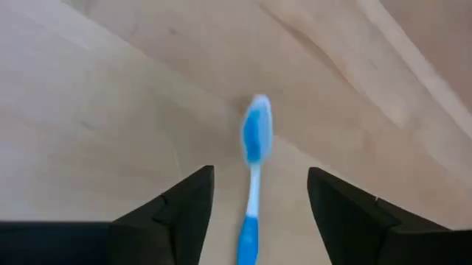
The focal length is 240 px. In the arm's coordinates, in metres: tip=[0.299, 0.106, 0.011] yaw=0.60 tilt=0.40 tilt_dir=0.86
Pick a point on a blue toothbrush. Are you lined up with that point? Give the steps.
Blue toothbrush: at (254, 175)
Spot straight below the gripper: (243, 162)
Error right in the image: about 0.007 m
Error up in the image: about -0.008 m
Image right, in the arm's axes = (cos(yaw), sin(yaw)) = (cos(0.60), sin(0.60)) = (0.825, 0.565)
Image up, in the arm's axes = (-sin(yaw), cos(yaw)) = (-0.565, 0.825)
Move = error right * image right + error up * image up = 0.007 * (0.825, 0.565) + (-0.008) * (-0.565, 0.825) = (0.010, -0.003) m
Goal = tip + move = (0.299, 0.106) + (0.010, -0.003) = (0.309, 0.103) m
Distance to move = sqrt(0.010^2 + (-0.003)^2) = 0.010 m
Lined up (within 0.02 m)? 0.010 < 0.02, so yes
